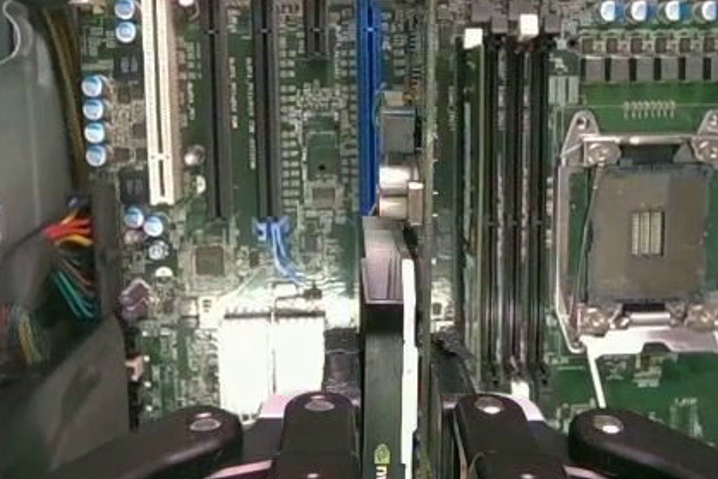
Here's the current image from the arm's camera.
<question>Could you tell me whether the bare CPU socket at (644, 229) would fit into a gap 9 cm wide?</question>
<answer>Yes.</answer>
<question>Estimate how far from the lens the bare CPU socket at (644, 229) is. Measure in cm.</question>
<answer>28.1 cm.</answer>
